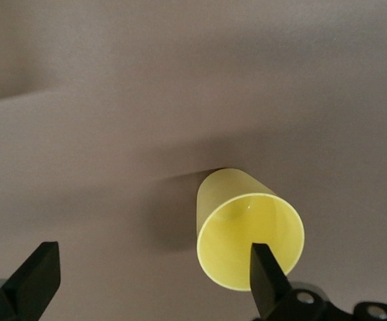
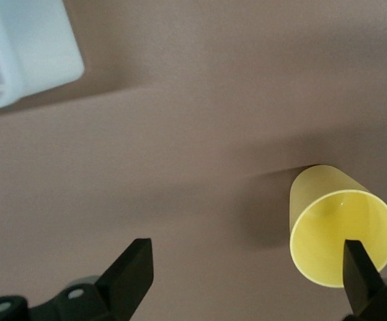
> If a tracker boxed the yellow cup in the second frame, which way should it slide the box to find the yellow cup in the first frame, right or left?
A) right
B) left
B
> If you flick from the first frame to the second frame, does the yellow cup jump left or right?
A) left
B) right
B
